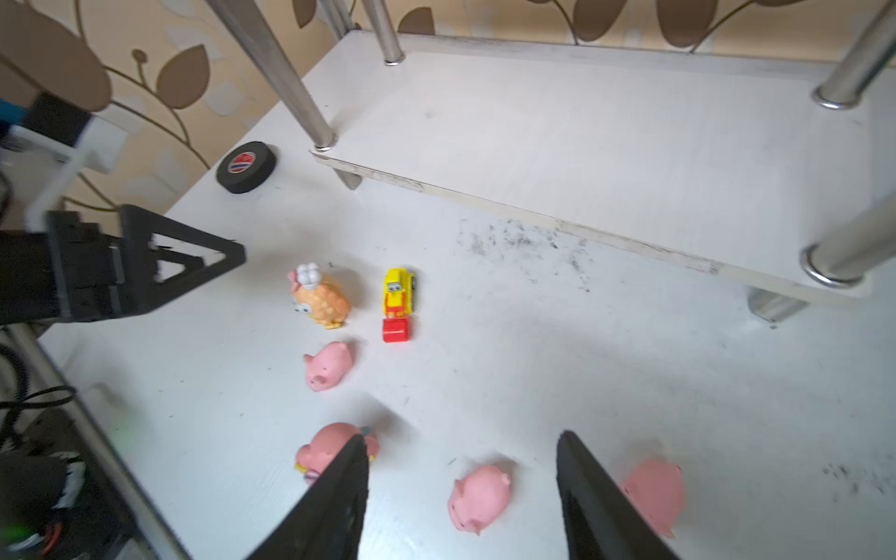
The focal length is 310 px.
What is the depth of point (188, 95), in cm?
54.7
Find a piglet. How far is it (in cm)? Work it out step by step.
Position in the image: (477, 497)
Opposite edges: (454, 485), (509, 504)
Span in the image = √((509 - 454)² + (504 - 485)²) = 58 px
Actual span ≈ 4.0 cm
Distance = focal length × actual span / span in the image = 310 × 4.0 / 58 = 21.4 cm
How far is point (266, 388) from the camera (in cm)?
32.6
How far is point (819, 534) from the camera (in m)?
0.195
